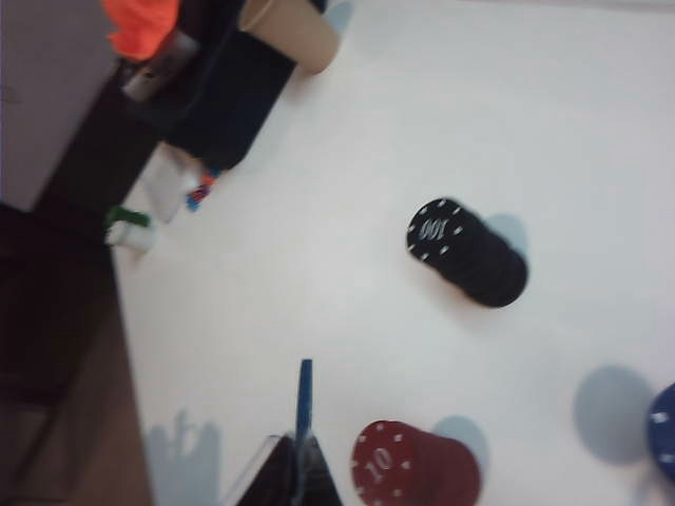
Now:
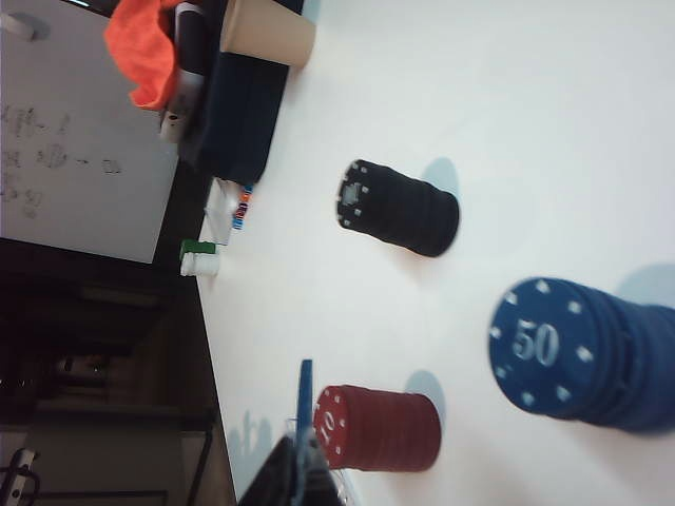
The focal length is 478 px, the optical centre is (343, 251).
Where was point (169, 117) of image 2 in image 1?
[144, 74]
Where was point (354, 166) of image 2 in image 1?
[439, 203]
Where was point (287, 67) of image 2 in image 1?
[292, 65]
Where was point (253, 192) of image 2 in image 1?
[220, 178]
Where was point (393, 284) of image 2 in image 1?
[426, 321]
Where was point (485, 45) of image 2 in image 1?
[572, 122]
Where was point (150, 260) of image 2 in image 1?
[26, 209]
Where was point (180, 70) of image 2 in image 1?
[178, 30]
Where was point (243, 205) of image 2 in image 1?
[203, 187]
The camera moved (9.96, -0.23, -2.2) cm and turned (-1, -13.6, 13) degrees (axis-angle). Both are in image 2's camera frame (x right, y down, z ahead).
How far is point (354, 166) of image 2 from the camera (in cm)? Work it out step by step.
Same point in image 1: (439, 203)
Lens distortion: small
Without the rotation = (439, 203) rotated by (1, 13.6, -13) degrees = (549, 155)
Disparity in x = 549 − 354 = 195 px
Pixels from centre = 549 − 343 = 206 px
Depth = (focal length × move right − pixels from centre × move ahead) / disparity = (478 × 9.96 − 206 × (-2.2)) / 195 = (4760.88 − (-453.2)) / 195 = 5214.08 / 195 = 26.7 cm
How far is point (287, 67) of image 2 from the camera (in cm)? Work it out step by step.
Same point in image 1: (292, 65)
Lens distortion: small
Without the rotation = (292, 65) rotated by (1, 13.6, -13) degrees = (363, 60)
Disparity in x = 363 − 287 = 76 px
Pixels from centre = 363 − 343 = 20 px
Depth = (focal length × move right − pixels from centre × move ahead) / disparity = (478 × 9.96 − 20 × (-2.2)) / 76 = (4760.88 − (-44)) / 76 = 4804.88 / 76 = 63.2 cm
